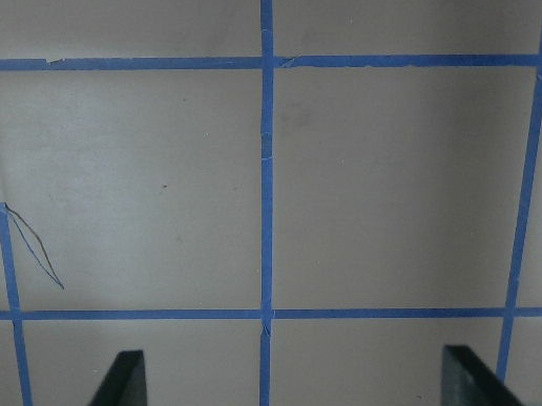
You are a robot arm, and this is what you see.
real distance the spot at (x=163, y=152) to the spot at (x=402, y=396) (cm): 35
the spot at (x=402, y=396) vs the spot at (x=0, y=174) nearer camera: spot at (x=0, y=174)
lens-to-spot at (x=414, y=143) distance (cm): 44
